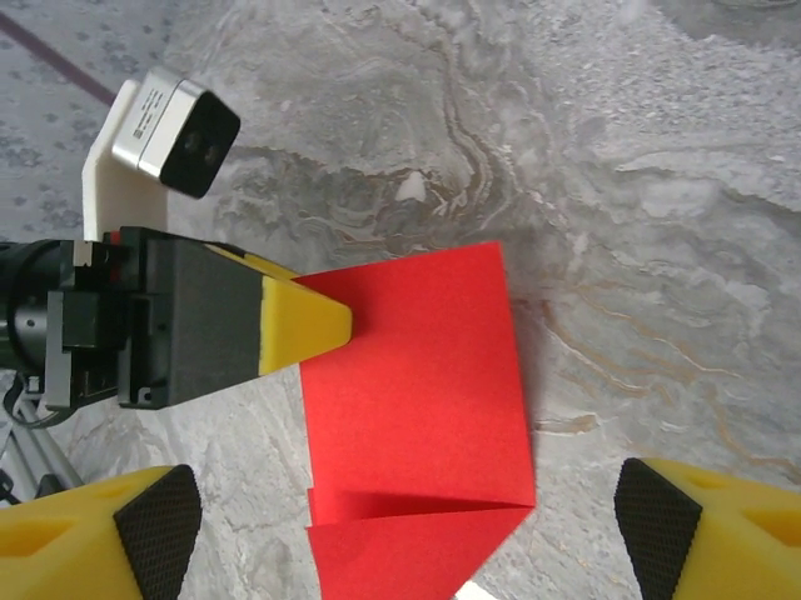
Prompt: How distant is the paper located at column 413, row 375 from the gripper fingertips, in inches? A rough figure will do. Digits only.
Response: 4

